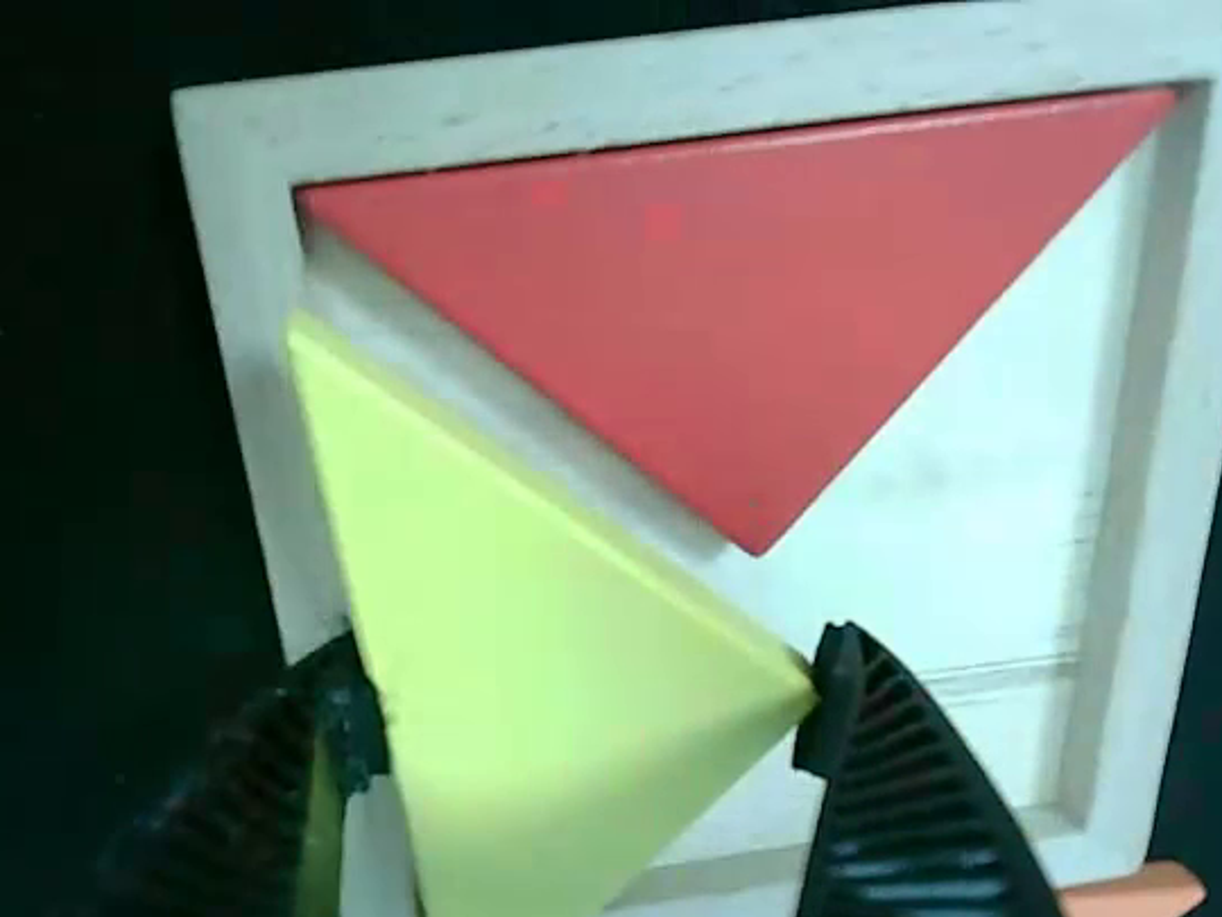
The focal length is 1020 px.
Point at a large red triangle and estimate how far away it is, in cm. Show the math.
Pixel: (759, 318)
Endpoints: (736, 137), (784, 530)
Size in pixels = √((784 − 736)² + (530 − 137)²) = 396 px
Real size ≈ 4.9 cm
Distance = focal length × real size ÷ size in pixels = 1020 × 4.9 ÷ 396 = 12.6 cm
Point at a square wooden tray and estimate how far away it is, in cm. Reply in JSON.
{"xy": [238, 340], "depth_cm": 11.8}
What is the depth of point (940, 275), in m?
0.127
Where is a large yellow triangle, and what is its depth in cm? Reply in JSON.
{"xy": [510, 725], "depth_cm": 11.5}
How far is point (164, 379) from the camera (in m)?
0.122
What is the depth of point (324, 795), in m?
0.104
